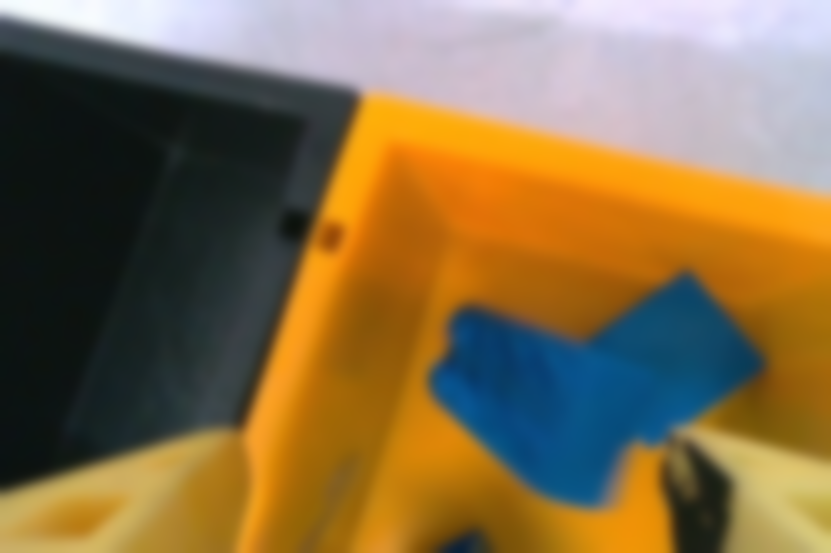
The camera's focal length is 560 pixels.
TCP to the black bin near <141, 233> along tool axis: 0.132 metres.
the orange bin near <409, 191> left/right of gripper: Left.
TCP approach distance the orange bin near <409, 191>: 0.068 metres.
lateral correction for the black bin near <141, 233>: Left.
